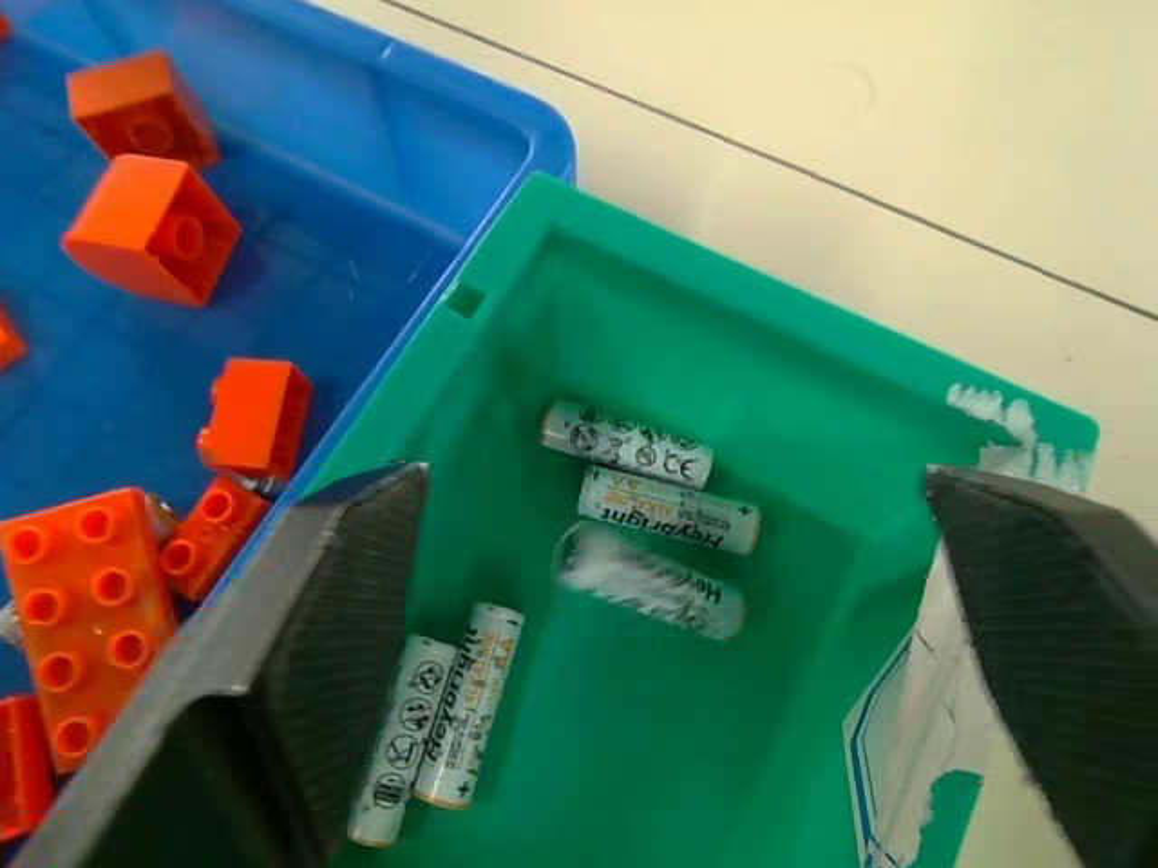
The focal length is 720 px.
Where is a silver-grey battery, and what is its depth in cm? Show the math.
Pixel: (601, 565)
Edge pixels: (557, 547), (745, 614)
Size in pixels = sqrt((745 - 557)^2 + (614 - 547)^2) = 200 px
True size ≈ 5.7 cm
Depth = focal length * true size / size in pixels = 720 * 5.7 / 200 = 20.5 cm
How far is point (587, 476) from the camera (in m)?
0.21
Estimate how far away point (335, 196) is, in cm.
24.7
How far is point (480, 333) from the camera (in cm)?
15.3
